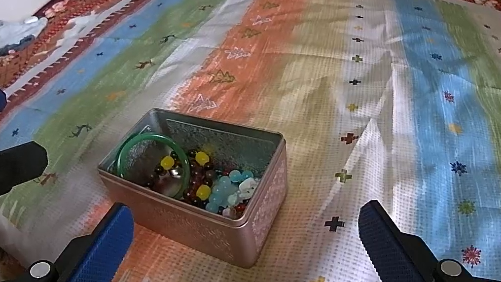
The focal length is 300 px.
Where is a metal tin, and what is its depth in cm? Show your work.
Location: (258, 150)
Edges: (170, 237), (215, 121)
Apparent span = √((215 - 170)² + (237 - 121)²) = 124 px
Actual span ≈ 11.0 cm
Depth = focal length · actual span / apparent span = 300 · 11.0 / 124 = 26.6 cm
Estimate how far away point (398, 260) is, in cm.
8.1
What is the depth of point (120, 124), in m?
0.37
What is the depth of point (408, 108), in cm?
35.0
